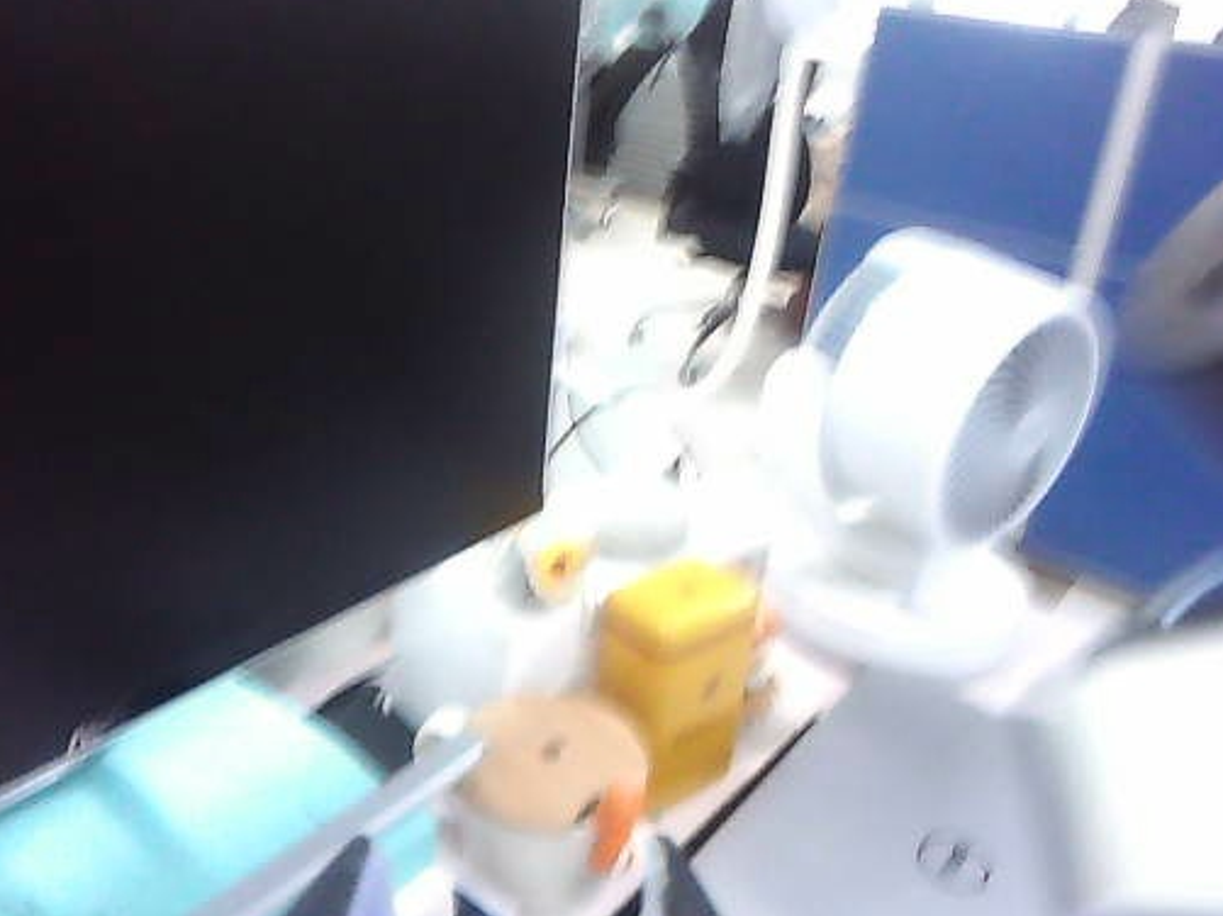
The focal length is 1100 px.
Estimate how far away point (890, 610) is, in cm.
85.0
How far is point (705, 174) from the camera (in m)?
3.789
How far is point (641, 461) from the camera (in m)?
0.813
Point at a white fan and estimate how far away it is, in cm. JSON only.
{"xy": [926, 412], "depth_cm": 74.8}
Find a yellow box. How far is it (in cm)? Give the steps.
Position in the image: (678, 632)
Endpoints: (662, 800), (683, 560)
Size in pixels = √((683 − 662)² + (800 − 560)²) = 241 px
Physical size ≈ 14.4 cm
Depth = focal length × physical size / size in pixels = 1100 × 14.4 / 241 = 65.7 cm
